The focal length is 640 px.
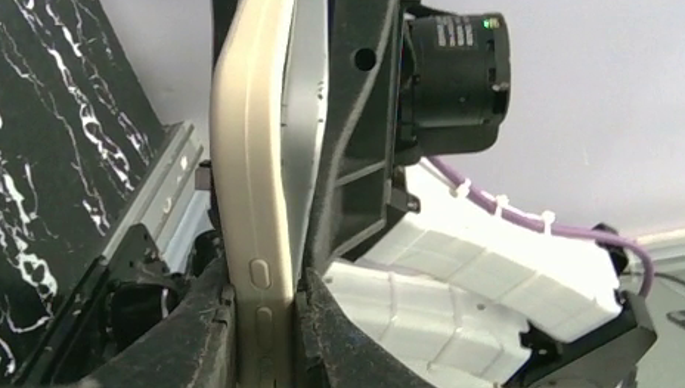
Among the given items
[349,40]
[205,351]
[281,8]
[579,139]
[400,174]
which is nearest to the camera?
[205,351]

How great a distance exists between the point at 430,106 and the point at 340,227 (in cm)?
11.2

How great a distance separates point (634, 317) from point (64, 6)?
0.514m

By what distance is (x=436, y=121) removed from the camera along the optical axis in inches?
12.40

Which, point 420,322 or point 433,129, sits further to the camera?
point 420,322

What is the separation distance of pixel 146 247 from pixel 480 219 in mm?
313

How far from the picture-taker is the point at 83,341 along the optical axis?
18.02 inches

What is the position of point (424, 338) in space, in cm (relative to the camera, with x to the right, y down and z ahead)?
(5.9, 10.6, 47.5)

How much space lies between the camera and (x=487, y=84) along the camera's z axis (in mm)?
306

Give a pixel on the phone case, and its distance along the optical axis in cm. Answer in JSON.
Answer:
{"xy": [256, 165], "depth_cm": 10.6}

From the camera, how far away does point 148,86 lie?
693mm

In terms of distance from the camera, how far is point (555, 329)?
18.34 inches

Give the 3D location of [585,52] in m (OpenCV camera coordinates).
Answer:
(0.238, -0.140, 0.658)

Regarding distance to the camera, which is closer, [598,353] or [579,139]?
[598,353]

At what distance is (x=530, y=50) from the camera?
65.9cm

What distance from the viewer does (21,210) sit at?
0.431 m

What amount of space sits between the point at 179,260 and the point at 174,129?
15.9cm

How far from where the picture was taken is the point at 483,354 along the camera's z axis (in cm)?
48.4
